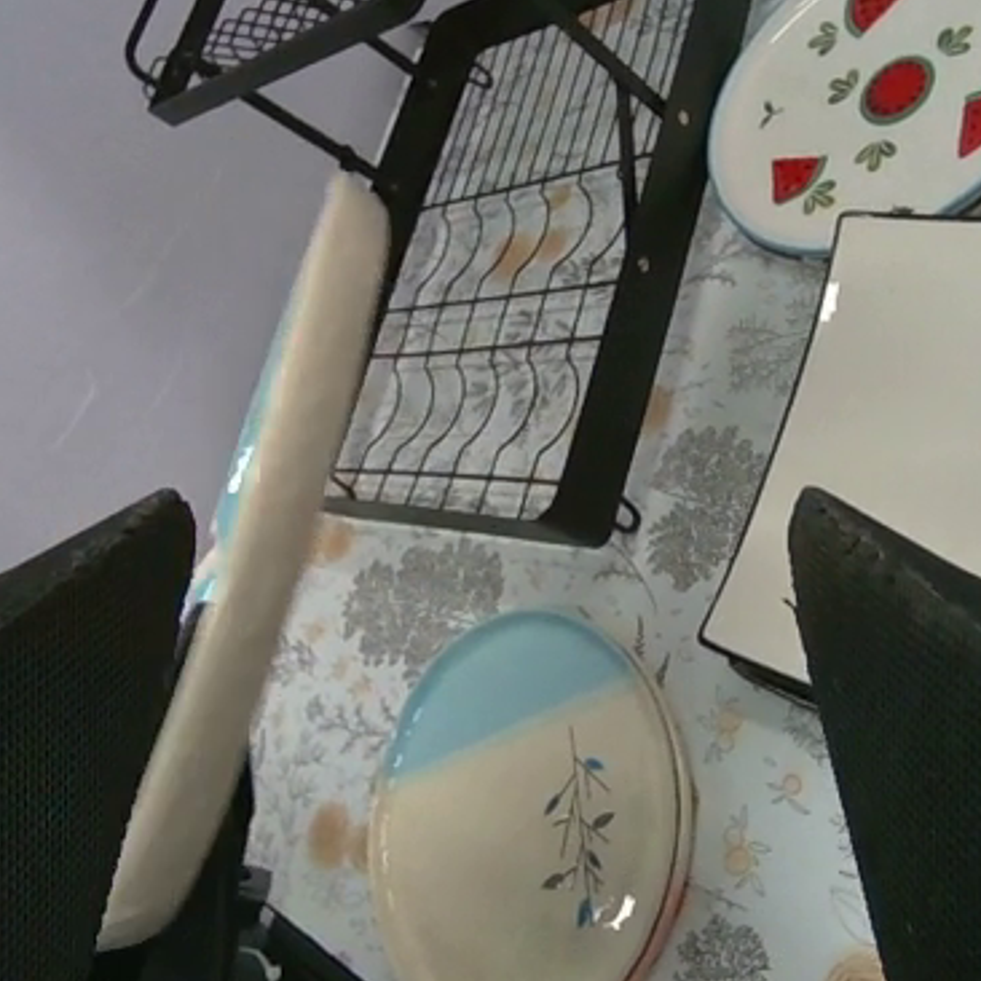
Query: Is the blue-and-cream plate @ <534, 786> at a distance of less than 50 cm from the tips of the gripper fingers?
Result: yes
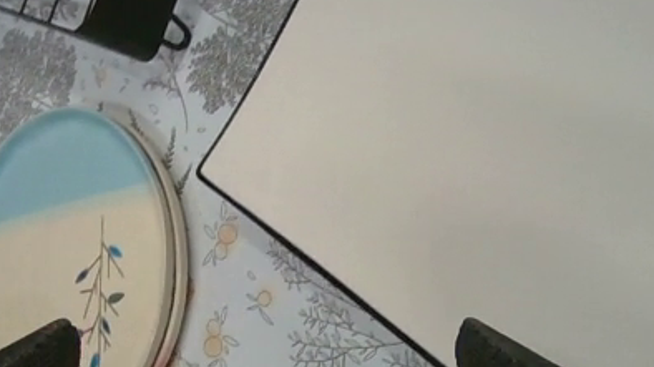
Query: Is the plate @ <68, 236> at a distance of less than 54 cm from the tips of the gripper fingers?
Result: yes
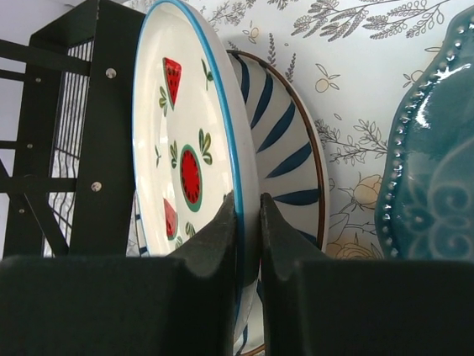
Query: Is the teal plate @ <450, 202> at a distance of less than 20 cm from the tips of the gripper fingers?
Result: yes
